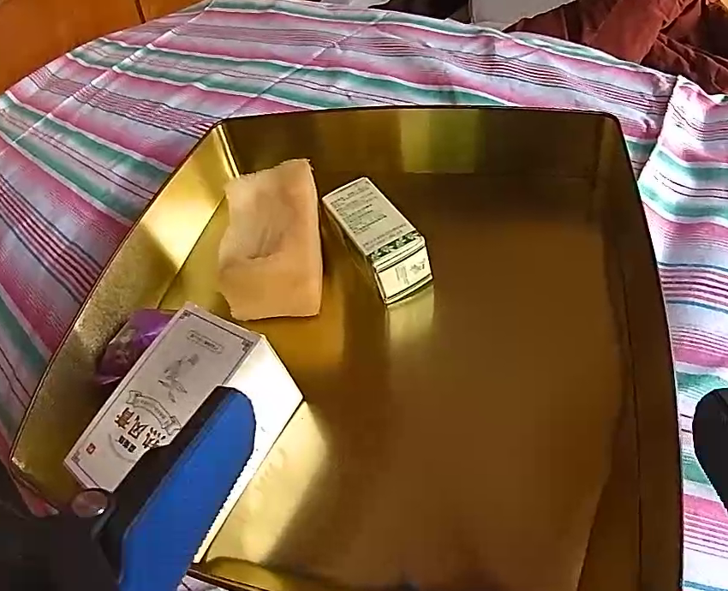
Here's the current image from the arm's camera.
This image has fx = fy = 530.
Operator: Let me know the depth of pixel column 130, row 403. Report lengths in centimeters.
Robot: Around 20.3 cm.
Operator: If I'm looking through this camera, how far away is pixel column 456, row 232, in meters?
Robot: Around 0.308 m.
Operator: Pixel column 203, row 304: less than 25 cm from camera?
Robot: No.
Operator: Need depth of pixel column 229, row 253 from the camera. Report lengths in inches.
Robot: Around 10.8 in.
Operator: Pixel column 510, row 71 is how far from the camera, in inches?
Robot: Around 16.5 in.
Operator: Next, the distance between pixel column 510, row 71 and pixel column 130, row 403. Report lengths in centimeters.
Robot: Around 39.5 cm.
